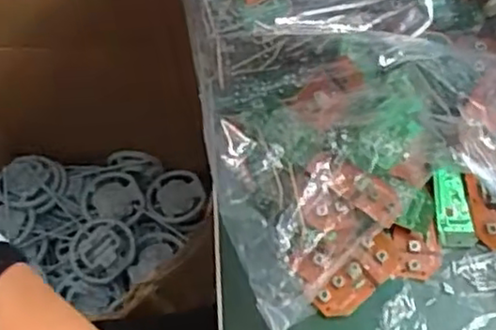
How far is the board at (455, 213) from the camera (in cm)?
41.8
